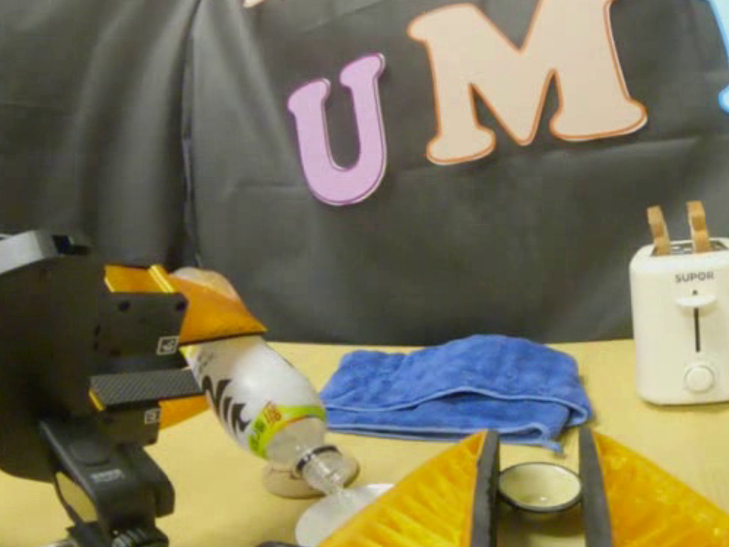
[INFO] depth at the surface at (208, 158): 127.7 cm
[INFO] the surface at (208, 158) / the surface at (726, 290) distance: 129.1 cm
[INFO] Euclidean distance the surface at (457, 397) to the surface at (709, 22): 80.4 cm
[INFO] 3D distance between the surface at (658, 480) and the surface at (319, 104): 110.3 cm
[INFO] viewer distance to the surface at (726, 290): 34.6 cm
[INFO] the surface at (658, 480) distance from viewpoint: 9.0 cm
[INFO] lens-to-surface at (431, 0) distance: 82.3 cm
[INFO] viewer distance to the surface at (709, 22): 53.7 cm
